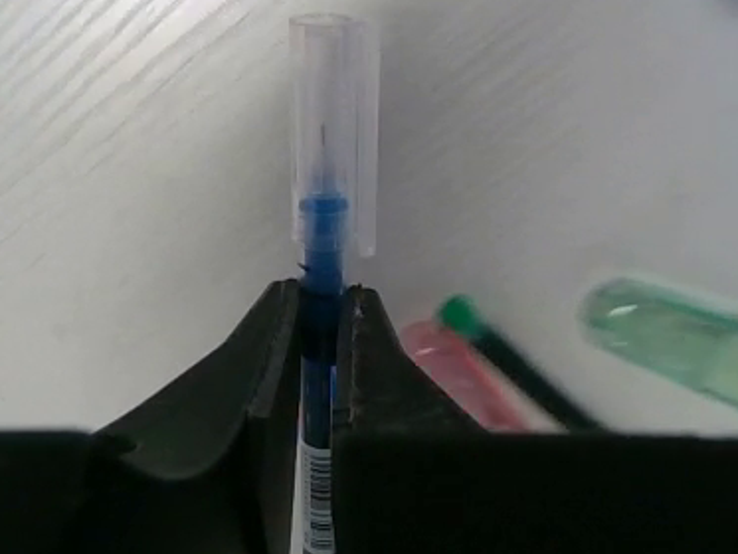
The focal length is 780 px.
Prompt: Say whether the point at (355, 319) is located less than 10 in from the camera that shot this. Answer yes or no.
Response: yes

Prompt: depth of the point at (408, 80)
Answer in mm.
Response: ~199 mm

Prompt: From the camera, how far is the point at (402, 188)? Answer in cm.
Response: ~20.9 cm

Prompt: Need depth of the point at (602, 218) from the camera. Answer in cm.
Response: ~21.7 cm

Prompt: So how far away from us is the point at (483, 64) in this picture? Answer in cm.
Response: ~19.8 cm

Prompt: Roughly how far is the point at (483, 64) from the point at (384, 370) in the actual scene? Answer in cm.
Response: ~12.2 cm

